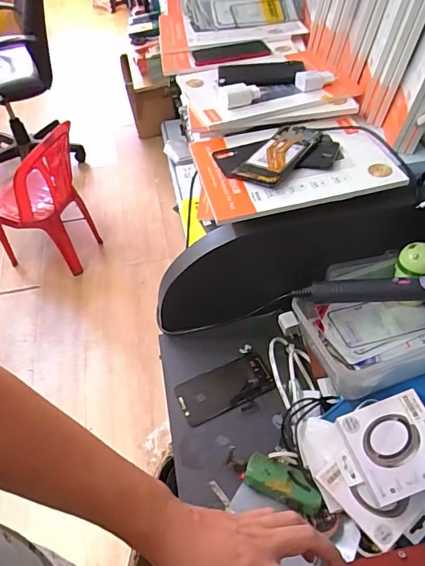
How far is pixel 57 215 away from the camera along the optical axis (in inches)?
68.25

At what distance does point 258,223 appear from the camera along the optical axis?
598 mm

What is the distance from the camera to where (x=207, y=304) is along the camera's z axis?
713 mm

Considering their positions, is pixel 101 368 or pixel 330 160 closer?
pixel 330 160

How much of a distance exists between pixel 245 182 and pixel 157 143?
1.844 metres

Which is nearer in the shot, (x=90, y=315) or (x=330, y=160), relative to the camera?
(x=330, y=160)

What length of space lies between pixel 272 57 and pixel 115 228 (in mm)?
1450

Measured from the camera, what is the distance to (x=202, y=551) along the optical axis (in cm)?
38.4

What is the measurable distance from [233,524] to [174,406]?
0.268m

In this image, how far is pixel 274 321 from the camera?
74.0 cm

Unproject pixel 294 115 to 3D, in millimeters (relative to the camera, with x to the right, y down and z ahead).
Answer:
(130, -265, 703)

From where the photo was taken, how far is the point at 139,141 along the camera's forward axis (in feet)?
7.894

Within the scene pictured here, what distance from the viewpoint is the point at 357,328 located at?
0.627 m

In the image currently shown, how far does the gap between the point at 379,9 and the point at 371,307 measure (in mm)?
454

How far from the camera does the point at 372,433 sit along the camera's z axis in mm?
529

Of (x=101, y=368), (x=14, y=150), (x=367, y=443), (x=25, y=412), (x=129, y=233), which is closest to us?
(x=25, y=412)

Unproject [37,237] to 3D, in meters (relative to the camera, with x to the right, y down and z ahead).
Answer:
(-0.772, -0.202, 1.956)

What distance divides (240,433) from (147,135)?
7.350 feet

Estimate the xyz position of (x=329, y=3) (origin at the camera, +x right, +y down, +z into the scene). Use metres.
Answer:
(0.216, -0.517, 0.820)

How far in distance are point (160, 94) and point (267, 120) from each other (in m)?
1.614

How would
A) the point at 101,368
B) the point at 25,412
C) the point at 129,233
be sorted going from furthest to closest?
the point at 129,233, the point at 101,368, the point at 25,412

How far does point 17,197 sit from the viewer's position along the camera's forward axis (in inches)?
64.40

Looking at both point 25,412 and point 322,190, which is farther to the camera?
point 322,190
